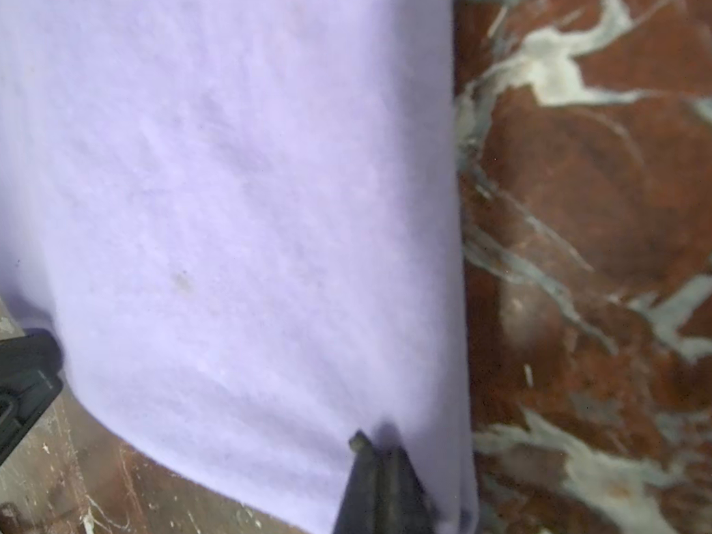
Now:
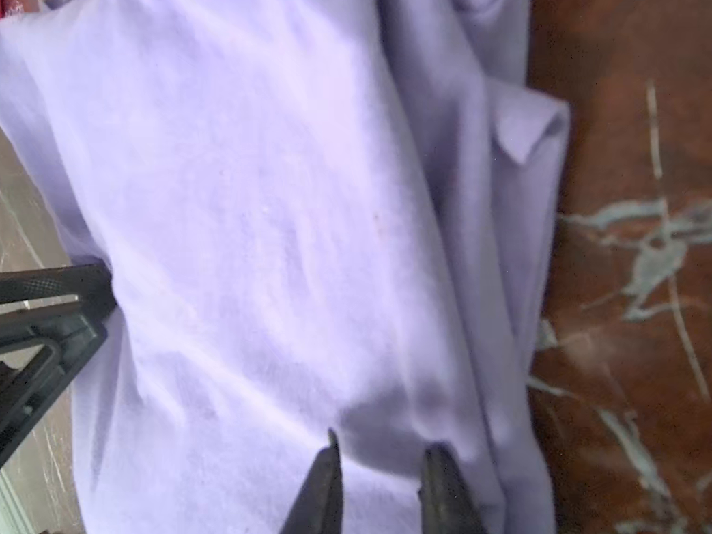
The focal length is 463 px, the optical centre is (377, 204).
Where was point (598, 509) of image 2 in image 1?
[689, 252]
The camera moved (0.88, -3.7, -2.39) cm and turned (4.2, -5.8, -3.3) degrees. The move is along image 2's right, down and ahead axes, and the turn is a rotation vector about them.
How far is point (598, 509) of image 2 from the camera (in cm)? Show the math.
Match in image 1: (689, 252)
Lens distortion: small, but non-square pixels can throw off triangulation
Depth ≈ 8.1 cm
